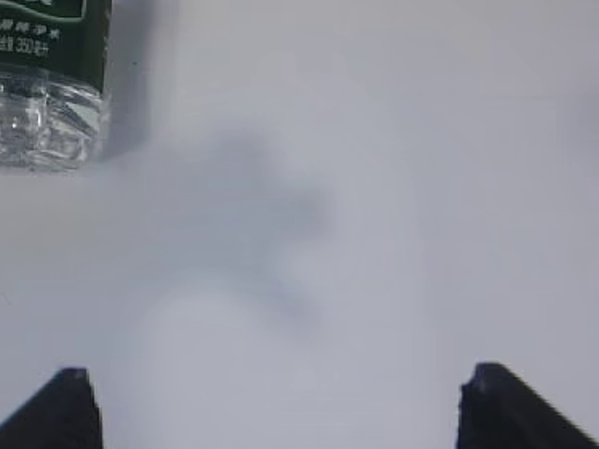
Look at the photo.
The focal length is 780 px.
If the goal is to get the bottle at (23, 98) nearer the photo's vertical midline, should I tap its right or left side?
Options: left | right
left
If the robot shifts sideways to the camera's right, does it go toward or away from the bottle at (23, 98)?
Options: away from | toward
away from
